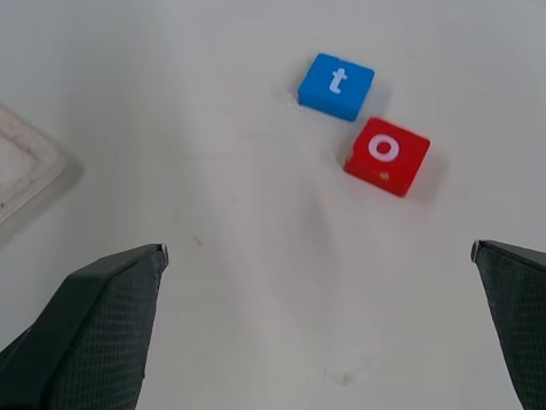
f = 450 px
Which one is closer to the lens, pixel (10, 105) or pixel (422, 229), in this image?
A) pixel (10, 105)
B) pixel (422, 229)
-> B
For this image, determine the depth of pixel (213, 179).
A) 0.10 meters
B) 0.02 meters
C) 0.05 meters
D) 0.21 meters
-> D
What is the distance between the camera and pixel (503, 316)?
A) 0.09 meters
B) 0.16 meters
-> A
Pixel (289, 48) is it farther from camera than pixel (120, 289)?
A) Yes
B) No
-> A
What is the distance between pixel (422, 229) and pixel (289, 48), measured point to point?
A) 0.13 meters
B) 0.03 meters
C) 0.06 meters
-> A
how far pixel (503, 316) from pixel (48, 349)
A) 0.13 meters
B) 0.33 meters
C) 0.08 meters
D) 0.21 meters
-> C
